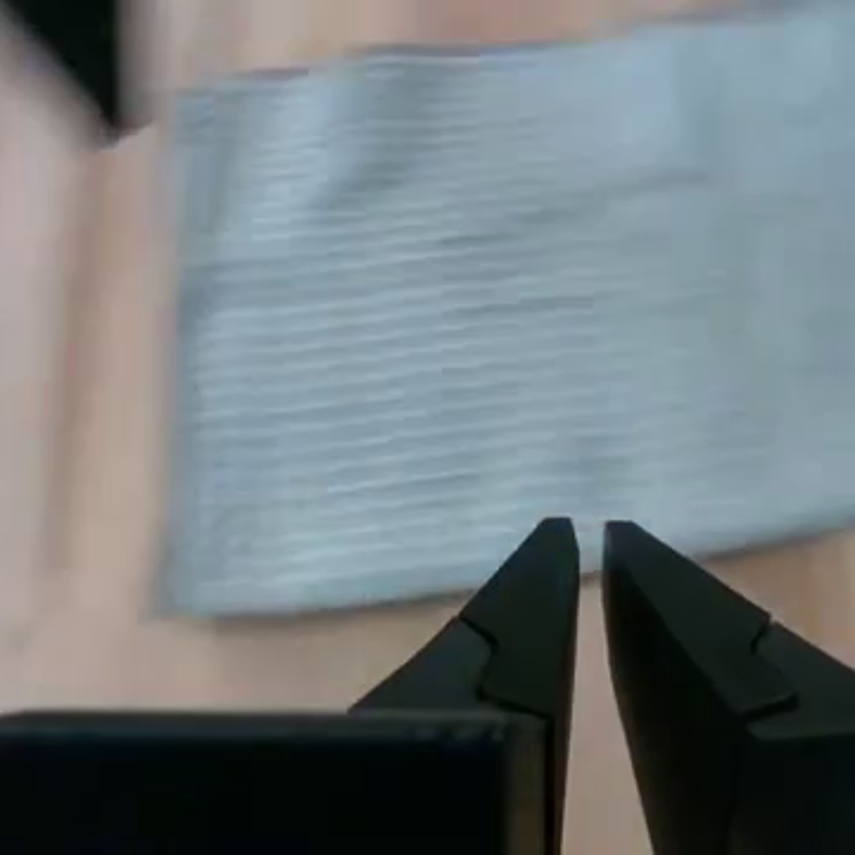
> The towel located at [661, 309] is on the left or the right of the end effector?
Right
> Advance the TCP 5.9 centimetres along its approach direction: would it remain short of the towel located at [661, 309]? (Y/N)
Y
